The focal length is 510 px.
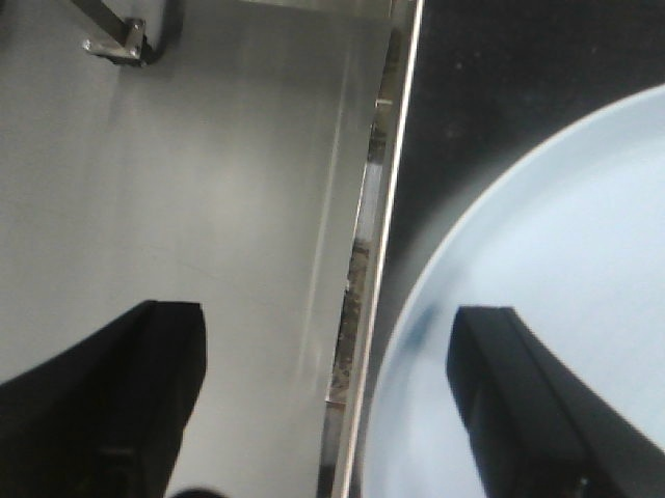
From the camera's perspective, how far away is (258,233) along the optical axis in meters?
0.95

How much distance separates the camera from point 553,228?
0.517 ft

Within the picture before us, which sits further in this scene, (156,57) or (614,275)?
(156,57)

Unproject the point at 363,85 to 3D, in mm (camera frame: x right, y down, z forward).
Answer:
(76, -259, 959)

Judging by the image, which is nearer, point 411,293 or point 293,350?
point 411,293

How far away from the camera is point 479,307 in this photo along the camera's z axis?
11.9cm

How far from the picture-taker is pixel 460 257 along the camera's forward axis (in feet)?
0.50

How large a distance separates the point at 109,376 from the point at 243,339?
2.876ft

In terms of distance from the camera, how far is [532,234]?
0.516 ft

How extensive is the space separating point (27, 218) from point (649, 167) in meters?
1.05

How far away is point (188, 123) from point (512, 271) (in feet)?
2.94

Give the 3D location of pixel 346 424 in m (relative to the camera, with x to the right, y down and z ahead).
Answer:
(0.007, 0.060, 0.153)

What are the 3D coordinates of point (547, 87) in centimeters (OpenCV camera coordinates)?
(5.9, -3.6, 13.7)

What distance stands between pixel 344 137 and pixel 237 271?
31.8 cm

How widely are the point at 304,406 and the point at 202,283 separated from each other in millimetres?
291

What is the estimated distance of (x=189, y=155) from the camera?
96.8 cm

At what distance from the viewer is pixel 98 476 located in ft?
0.25

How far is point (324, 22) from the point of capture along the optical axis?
97.2 centimetres

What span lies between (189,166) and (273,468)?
571 millimetres

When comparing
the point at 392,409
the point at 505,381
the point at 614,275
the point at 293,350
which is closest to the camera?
the point at 505,381

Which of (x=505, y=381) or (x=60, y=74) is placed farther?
(x=60, y=74)

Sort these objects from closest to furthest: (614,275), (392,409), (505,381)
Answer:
(505,381), (392,409), (614,275)

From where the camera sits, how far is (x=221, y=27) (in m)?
0.98
